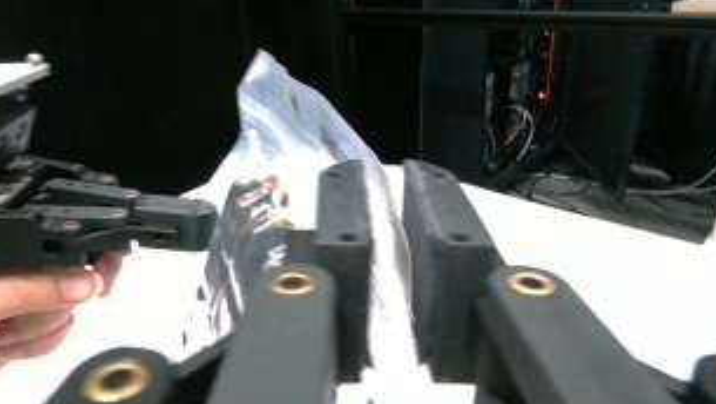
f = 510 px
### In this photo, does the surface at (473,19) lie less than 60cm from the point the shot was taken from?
No.

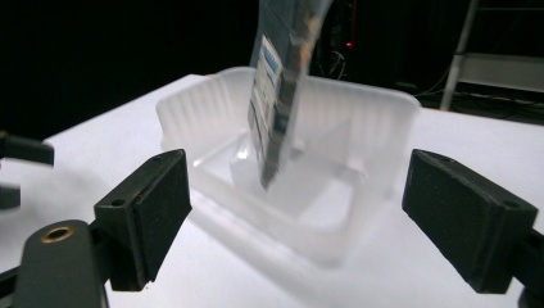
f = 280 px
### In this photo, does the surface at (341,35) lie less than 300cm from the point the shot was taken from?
Yes.

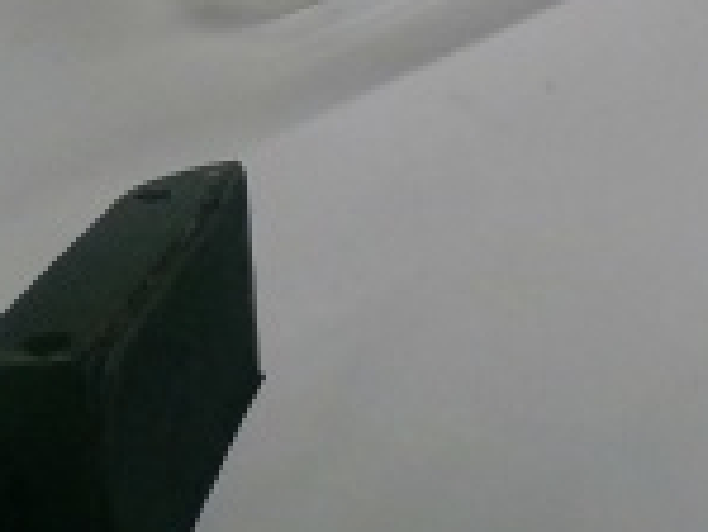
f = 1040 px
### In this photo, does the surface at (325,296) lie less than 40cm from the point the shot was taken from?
Yes.

